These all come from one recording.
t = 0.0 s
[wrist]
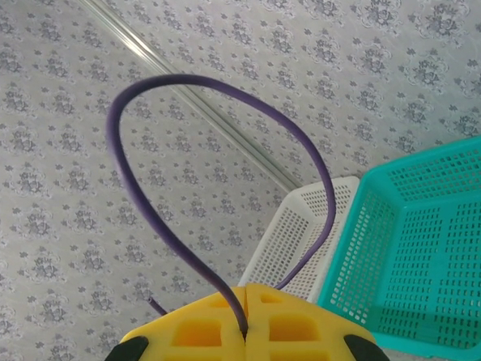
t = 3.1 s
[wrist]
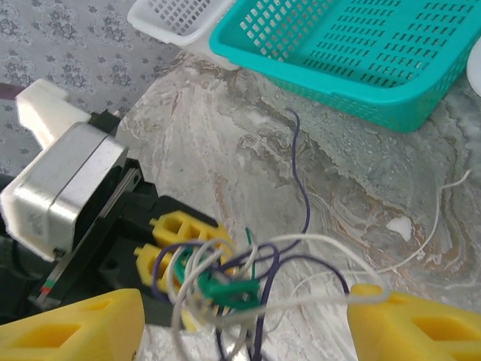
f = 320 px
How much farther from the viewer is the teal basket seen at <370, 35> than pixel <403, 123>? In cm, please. about 9.7 centimeters
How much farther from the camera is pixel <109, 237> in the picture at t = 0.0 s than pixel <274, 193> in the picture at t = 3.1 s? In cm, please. 33.9 centimeters
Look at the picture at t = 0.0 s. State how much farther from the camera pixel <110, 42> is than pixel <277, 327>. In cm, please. about 70.6 centimeters
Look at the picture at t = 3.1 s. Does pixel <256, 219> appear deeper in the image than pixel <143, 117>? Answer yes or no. no
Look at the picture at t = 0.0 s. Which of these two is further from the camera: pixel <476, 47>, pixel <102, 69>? pixel <102, 69>
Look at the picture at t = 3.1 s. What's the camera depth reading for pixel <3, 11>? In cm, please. about 49.7 centimeters
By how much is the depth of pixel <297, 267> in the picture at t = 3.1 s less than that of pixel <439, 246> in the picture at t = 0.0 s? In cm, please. 24.6 centimeters
